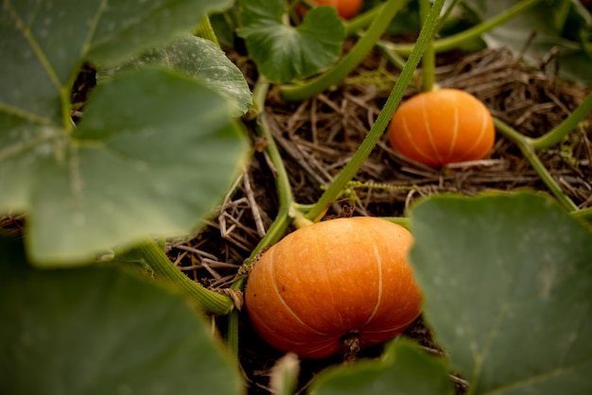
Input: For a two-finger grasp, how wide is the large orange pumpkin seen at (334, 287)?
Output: 8.1 inches
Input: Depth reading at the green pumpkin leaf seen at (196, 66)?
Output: 39.5 inches
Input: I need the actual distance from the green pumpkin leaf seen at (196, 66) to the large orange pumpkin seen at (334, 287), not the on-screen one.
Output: 12.2 inches
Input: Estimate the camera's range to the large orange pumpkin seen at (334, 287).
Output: 40.3 inches
